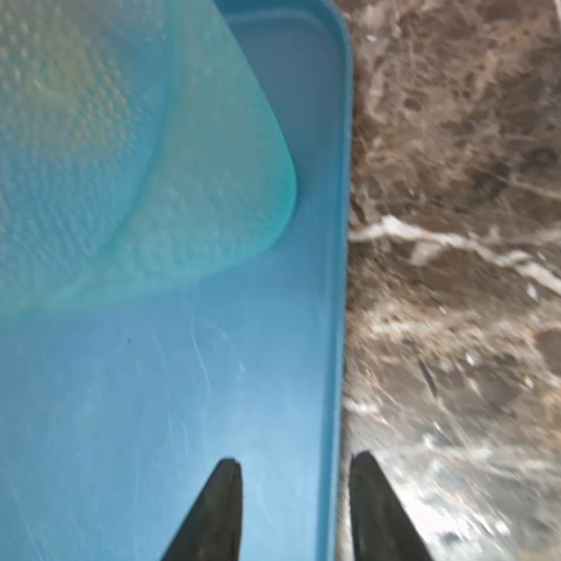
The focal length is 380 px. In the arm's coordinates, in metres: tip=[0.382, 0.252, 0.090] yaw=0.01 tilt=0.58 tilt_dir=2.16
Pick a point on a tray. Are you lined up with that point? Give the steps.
Tray: pixel (77, 419)
Where the gripper would land: (345, 393)
Offset right in the picture ~ -0.146 m
Offset up in the picture ~ -0.029 m
Picture right, in the arm's axes = (cos(yaw), sin(yaw)) = (cos(0.01), sin(0.01)) = (1.000, 0.010)
Picture up, in the arm's axes = (-sin(yaw), cos(yaw)) = (-0.010, 1.000)
Move = offset right * picture right + offset up * picture up = -0.146 * (1.000, 0.010) + (-0.029) * (-0.010, 1.000) = (-0.146, -0.030) m
Goal = tip + move = (0.382, 0.252) + (-0.146, -0.030) = (0.236, 0.222) m
Length of the move = sqrt((-0.146)**2 + (-0.030)**2) = 0.149 m
Lined up (within 0.02 m)? 0.149 >= 0.02, so no
